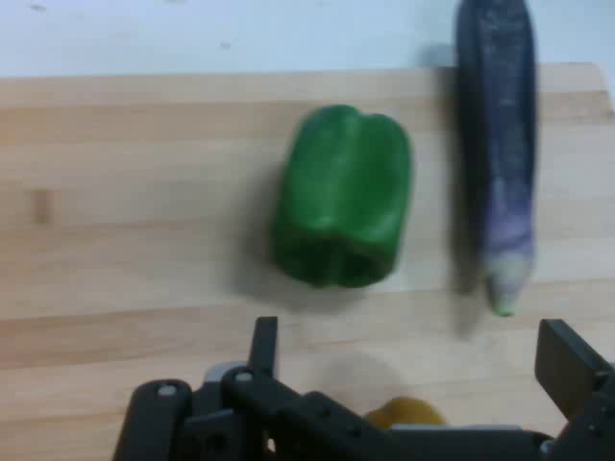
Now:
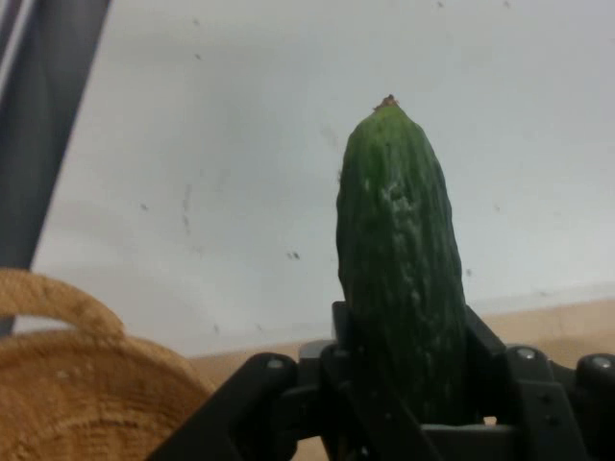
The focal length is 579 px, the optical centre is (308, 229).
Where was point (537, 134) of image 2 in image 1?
out of view
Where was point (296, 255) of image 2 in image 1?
[39, 4]
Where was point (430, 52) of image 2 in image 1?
out of view
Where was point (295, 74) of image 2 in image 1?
out of view
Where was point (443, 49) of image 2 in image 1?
out of view
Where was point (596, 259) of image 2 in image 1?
[353, 45]
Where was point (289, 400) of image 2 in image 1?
moved
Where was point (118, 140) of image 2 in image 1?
out of view
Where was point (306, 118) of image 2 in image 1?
out of view
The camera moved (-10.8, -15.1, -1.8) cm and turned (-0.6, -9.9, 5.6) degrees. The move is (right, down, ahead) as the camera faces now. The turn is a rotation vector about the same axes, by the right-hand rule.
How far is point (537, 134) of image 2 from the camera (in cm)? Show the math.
Same point in image 1: out of view, so can't triangulate
Depth by eye ≈ 42.2 cm
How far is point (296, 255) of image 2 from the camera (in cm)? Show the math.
Same point in image 1: (39, 4)
Lens distortion: small
Corrected for the turn = (39, 4) rotated by (0.6, 9.9, -5.6) degrees = (133, 33)
Parallax in y = 33 − 255 = -222 px
Pixels from centre = 33 − 229 = -196 px
Depth = (focal length × move down − pixels from centre × move ahead) / parallax = (579 × (-15.1) − (-196) × (-1.8)) / (-222) = (-8742.9 − 352.8) / (-222) = -9095.7 / (-222) = 41.0 cm
